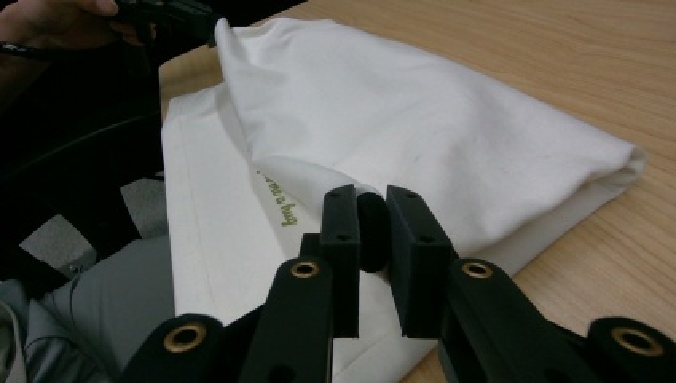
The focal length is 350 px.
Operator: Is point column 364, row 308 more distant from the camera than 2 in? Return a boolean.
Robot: true
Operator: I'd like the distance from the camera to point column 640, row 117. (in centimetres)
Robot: About 18.3 cm.
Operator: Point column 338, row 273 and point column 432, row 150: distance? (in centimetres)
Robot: It comes to 10.2 cm.
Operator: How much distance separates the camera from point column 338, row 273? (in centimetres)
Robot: 7.3 cm from the camera.
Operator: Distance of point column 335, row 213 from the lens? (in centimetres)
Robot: It's about 8.7 cm away.
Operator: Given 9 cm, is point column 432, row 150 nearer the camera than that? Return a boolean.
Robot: false
